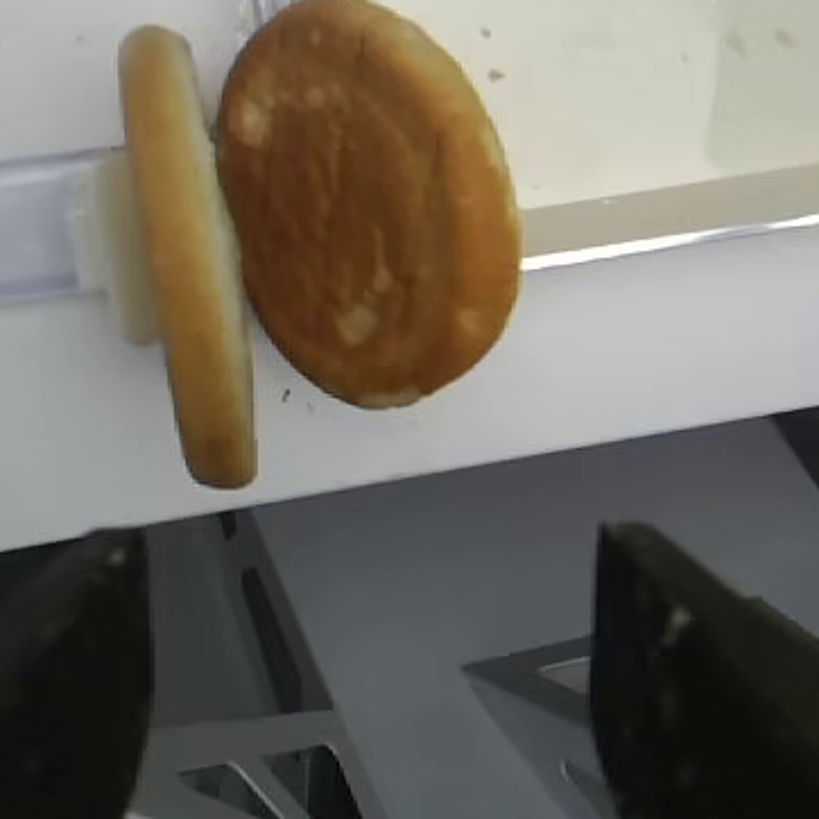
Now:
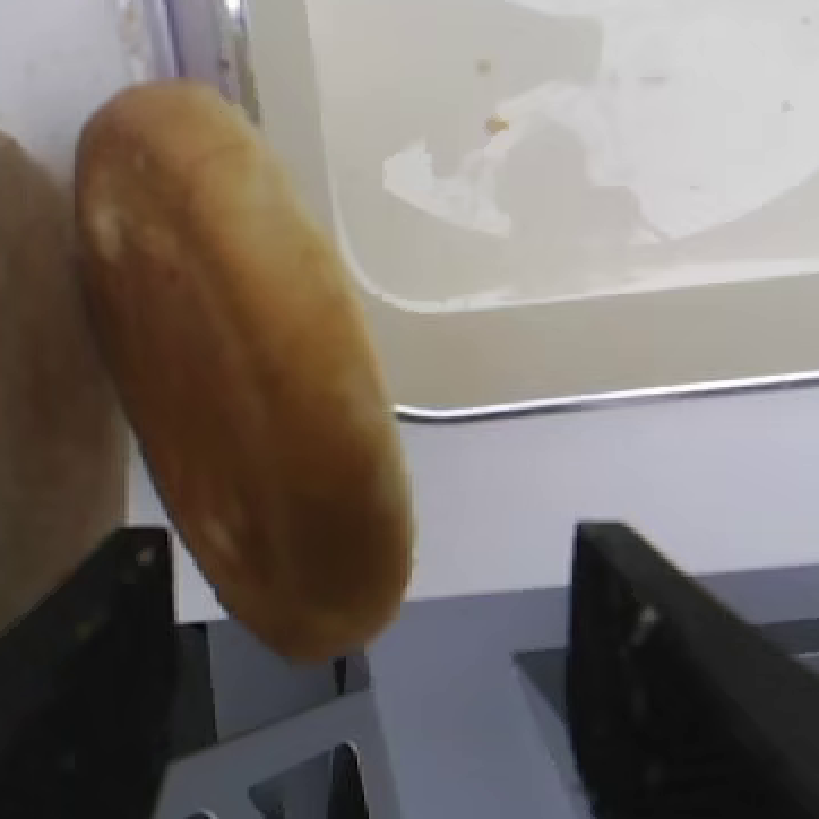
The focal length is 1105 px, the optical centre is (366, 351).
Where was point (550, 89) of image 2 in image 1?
[530, 48]
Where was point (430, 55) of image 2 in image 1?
[449, 25]
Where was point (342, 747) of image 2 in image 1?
[321, 749]
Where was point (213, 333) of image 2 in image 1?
[378, 138]
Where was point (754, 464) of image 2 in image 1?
[685, 335]
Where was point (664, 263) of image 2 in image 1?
[612, 176]
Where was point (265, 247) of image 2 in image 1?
[421, 65]
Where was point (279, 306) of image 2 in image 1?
[435, 98]
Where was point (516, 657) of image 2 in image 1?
[469, 668]
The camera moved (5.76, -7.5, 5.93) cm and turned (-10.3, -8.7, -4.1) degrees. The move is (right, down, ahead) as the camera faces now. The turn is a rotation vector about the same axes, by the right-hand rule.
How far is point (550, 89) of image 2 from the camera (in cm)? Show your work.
Match in image 1: (530, 48)
Lens distortion: small
Without the rotation = (530, 48) rotated by (10.3, 8.7, 4.1) degrees = (757, -175)
Disparity in y = -175 - 89 = -264 px
Pixels from centre = -175 - 351 = -526 px
Depth = (focal length * move down - pixels from centre * move ahead) / disparity = (1105 * (-7.5) - (-526) * 5.93) / (-264) = (-8287.5 - (-3119.18)) / (-264) = -5168.32 / (-264) = 19.6 cm
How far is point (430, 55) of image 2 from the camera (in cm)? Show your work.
Match in image 1: (449, 25)
Lens distortion: small
Without the rotation = (449, 25) rotated by (10.3, 8.7, 4.1) degrees = (668, -204)
Disparity in y = -204 - 55 = -259 px
Pixels from centre = -204 - 351 = -555 px
Depth = (focal length * move down - pixels from centre * move ahead) / disparity = (1105 * (-7.5) - (-555) * 5.93) / (-259) = (-8287.5 - (-3291.15)) / (-259) = -4996.35 / (-259) = 19.3 cm
